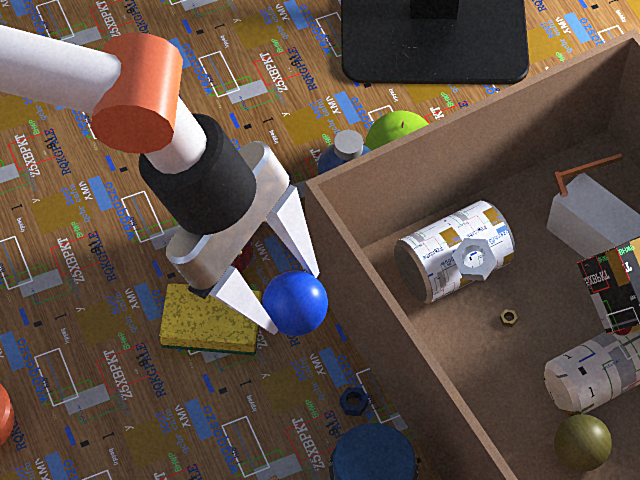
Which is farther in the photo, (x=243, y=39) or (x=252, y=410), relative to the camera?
(x=243, y=39)

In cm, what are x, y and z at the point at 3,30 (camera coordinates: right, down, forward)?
(-22.0, -14.5, 111.4)

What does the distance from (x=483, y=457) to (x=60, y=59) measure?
0.57m

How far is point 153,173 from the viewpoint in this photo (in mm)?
1209

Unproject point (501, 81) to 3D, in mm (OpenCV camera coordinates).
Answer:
(211, -184, 1864)

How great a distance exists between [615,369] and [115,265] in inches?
21.38

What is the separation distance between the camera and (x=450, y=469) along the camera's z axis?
1568 millimetres

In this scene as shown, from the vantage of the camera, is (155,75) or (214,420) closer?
(155,75)

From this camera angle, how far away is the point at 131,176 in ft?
5.90

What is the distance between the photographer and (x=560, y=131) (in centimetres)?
177.6

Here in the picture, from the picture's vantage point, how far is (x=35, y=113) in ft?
6.05

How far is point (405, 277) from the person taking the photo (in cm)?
170.9

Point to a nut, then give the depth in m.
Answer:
[356, 394], 1.650 m

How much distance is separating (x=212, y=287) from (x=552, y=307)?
1.777 ft

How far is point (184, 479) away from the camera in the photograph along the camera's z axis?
5.271 feet

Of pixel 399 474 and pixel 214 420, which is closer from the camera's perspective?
pixel 399 474

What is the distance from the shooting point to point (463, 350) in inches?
66.26

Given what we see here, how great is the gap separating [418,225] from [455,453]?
12.65 inches
